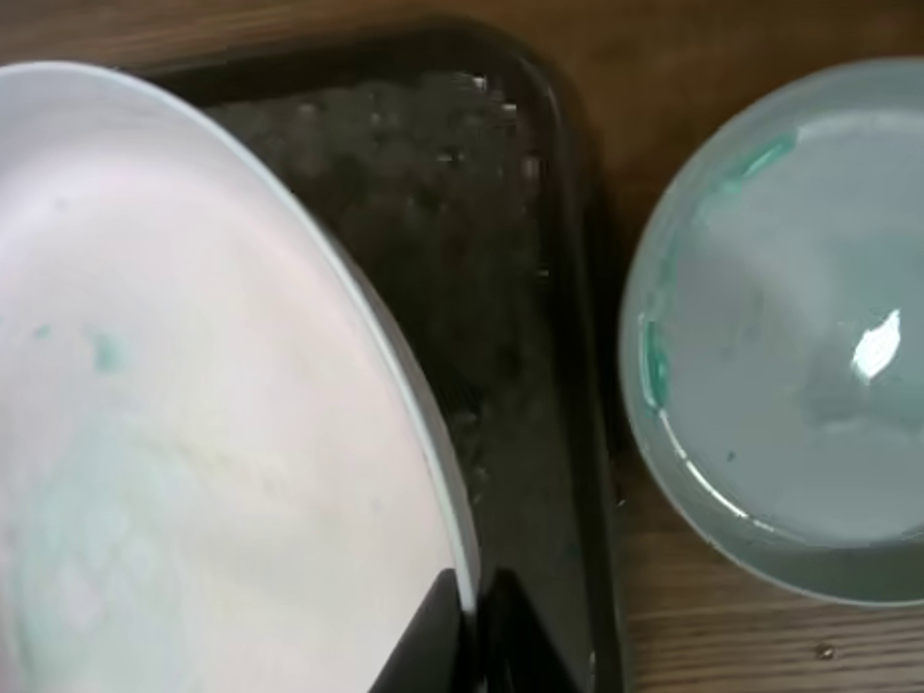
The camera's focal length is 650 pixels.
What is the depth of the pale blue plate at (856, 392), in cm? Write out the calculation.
Real span ≈ 19.1 cm
Edge pixels: (871, 63), (871, 603)
Apparent span = 603 - 63 = 540 px
Depth = focal length × real span / apparent span = 650 × 19.1 / 540 = 23.0 cm
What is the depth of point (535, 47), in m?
0.249
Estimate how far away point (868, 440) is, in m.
0.244
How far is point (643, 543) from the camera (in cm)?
25.4
